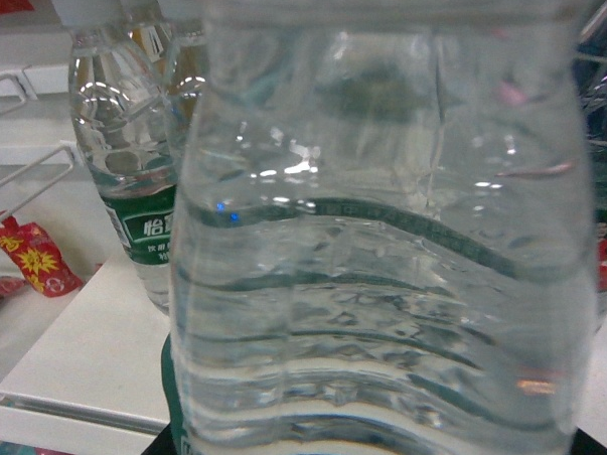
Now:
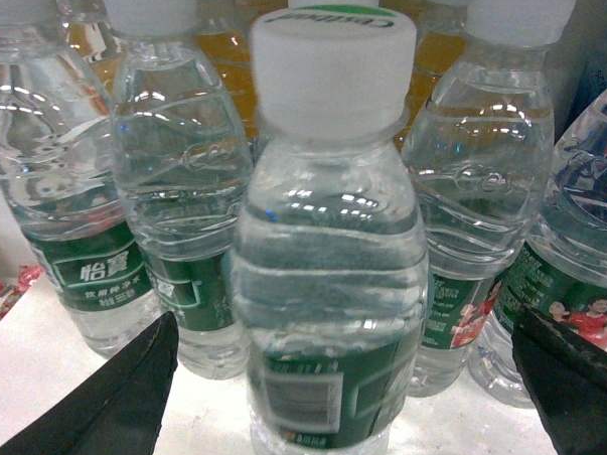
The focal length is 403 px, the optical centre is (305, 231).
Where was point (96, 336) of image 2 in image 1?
[158, 290]
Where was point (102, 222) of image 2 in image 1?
[160, 182]
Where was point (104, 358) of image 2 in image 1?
[165, 315]
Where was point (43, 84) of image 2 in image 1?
[114, 70]
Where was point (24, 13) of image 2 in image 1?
[101, 17]
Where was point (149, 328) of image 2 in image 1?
on the gripper
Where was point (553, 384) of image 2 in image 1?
on the gripper
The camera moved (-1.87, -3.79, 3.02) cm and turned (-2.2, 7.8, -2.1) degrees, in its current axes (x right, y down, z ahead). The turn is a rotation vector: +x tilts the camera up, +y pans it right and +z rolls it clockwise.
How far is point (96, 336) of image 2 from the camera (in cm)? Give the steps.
Match in image 1: (158, 290)
Lens distortion: small
Corrected for the turn = (158, 290) rotated by (2.2, -7.8, 2.1) degrees = (91, 271)
Shift in y = 271 - 336 = -65 px
Pixels from centre = 271 - 231 = 40 px
Depth = (focal length * move down - pixels from centre * move ahead) / shift = (403 * (-3.79) - 40 * 3.02) / (-65) = (-1527.37 - 120.8) / (-65) = -1648.17 / (-65) = 25.4 cm
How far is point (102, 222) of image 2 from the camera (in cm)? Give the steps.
Match in image 1: (160, 182)
Lens distortion: small
Corrected for the turn = (160, 182) rotated by (2.2, -7.8, 2.1) degrees = (96, 156)
Shift in y = 156 - 222 = -66 px
Pixels from centre = 156 - 231 = -75 px
Depth = (focal length * move down - pixels from centre * move ahead) / shift = (403 * (-3.79) - (-75) * 3.02) / (-66) = (-1527.37 - (-226.5)) / (-66) = -1300.87 / (-66) = 19.7 cm
